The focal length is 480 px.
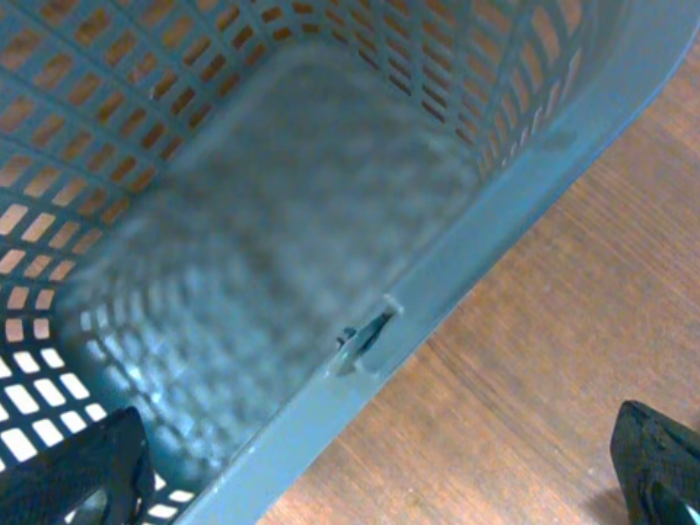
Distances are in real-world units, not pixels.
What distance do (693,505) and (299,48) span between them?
1.424 ft

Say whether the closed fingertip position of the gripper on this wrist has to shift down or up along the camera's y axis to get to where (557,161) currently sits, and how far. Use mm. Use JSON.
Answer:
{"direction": "up", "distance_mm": 64}

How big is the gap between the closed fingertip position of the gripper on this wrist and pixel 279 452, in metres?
0.057

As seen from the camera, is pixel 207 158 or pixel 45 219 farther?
pixel 207 158

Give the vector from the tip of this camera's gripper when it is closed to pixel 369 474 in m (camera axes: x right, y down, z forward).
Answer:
(0.011, 0.144, 0.300)

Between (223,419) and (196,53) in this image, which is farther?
(223,419)

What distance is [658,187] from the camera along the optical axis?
1.219ft

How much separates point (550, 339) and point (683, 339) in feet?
0.334

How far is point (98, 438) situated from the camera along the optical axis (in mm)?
85

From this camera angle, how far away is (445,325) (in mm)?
395

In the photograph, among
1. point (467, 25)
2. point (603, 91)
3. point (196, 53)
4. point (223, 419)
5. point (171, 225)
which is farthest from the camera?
point (171, 225)

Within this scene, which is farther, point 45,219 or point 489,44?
point 45,219

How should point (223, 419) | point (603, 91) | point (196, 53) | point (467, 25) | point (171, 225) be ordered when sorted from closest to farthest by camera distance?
point (603, 91), point (467, 25), point (196, 53), point (223, 419), point (171, 225)

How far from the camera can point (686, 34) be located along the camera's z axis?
128mm

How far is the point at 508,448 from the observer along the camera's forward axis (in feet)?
1.222

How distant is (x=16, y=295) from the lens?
0.406 meters

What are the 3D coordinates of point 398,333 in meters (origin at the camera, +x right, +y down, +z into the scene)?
(0.014, 0.020, 0.137)

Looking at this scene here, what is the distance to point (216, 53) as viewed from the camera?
0.375m

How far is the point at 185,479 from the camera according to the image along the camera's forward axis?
39.9 centimetres

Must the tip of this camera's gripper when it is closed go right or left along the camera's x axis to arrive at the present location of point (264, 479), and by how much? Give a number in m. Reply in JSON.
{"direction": "left", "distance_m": 0.031}

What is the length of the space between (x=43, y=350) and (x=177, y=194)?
169 millimetres

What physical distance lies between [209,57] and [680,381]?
1.458ft

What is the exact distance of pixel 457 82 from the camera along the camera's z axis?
1.014ft

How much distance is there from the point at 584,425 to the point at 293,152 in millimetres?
328

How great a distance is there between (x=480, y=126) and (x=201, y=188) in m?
0.243

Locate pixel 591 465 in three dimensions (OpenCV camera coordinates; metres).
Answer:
(0.190, 0.160, 0.357)

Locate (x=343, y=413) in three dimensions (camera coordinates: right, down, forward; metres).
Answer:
(-0.002, 0.044, 0.138)
